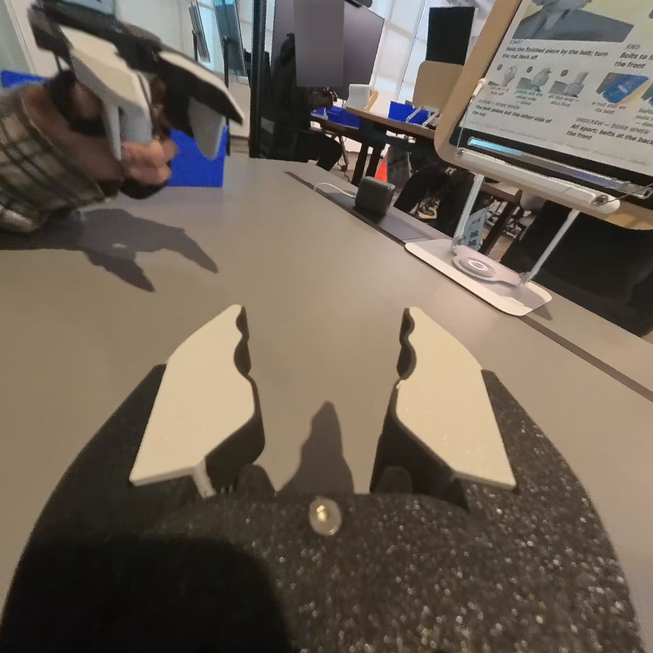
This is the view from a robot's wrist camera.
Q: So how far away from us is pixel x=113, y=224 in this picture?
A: 13.8 in
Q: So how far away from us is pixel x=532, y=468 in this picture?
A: 2.4 in
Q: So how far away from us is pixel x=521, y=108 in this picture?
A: 14.1 in
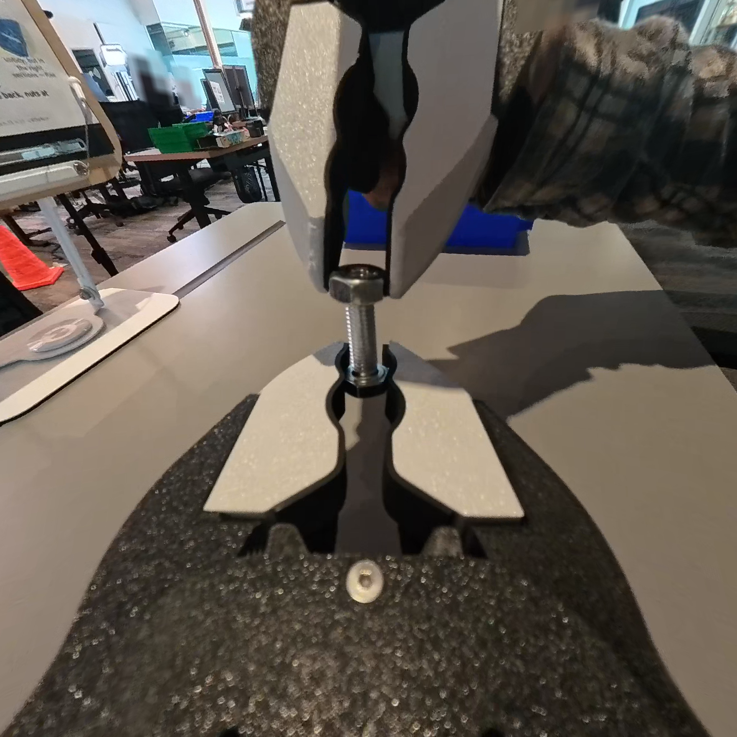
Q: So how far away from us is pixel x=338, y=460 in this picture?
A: 2.9 in
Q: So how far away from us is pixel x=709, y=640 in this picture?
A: 5.4 in
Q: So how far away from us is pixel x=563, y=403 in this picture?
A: 9.4 in
